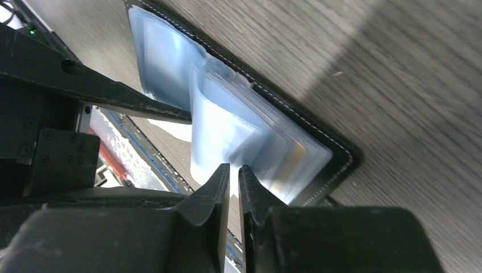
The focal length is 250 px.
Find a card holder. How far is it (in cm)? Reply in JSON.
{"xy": [236, 102], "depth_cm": 11.6}
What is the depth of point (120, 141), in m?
0.488
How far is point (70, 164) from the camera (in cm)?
16.1
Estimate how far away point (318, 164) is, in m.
0.111
